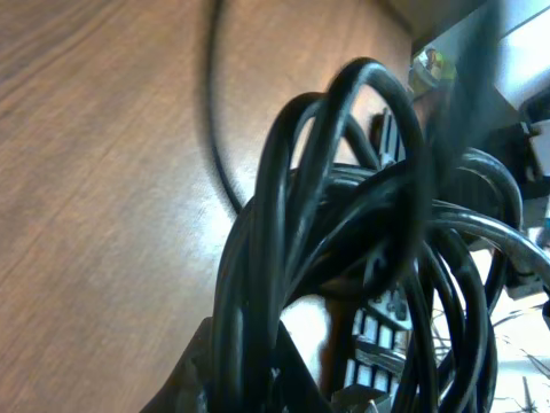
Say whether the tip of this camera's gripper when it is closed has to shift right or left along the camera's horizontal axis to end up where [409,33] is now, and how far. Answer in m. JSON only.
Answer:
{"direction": "right", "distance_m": 0.272}

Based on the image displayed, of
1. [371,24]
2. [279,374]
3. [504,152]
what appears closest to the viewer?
[279,374]

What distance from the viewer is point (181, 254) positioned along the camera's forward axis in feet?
0.94

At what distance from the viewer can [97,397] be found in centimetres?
21.7

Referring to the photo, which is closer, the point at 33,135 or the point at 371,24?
the point at 33,135

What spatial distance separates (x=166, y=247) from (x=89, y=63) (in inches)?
6.59

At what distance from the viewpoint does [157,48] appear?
13.71 inches

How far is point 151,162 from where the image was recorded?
29.9 cm

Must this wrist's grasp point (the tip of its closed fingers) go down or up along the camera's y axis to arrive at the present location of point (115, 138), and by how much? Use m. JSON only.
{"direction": "up", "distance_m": 0.088}

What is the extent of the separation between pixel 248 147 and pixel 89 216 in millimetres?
169

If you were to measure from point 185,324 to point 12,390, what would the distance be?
10.9 centimetres

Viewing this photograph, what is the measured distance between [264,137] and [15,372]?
287 millimetres

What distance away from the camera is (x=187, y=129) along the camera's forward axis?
0.33m

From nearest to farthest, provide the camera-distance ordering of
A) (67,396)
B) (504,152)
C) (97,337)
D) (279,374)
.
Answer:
(279,374) → (67,396) → (97,337) → (504,152)

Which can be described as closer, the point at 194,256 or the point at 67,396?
the point at 67,396

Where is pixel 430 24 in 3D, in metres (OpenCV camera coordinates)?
(0.313, -0.368, 0.773)

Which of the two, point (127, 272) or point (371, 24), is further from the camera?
point (371, 24)

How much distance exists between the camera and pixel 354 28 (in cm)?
61.3

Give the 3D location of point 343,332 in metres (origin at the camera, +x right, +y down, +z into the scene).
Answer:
(0.061, 0.114, 0.343)

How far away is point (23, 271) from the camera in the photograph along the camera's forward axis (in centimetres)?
21.8

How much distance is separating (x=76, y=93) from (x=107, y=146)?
0.05 meters

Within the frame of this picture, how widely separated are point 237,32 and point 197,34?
0.198 feet

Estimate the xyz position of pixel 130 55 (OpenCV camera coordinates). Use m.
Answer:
(-0.131, -0.136, 0.326)

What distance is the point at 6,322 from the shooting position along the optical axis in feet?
0.67

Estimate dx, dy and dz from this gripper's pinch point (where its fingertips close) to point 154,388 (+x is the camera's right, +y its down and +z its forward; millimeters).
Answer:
(-72, 86, 144)

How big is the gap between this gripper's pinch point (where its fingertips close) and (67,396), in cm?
17.9

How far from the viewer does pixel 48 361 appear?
0.686 ft
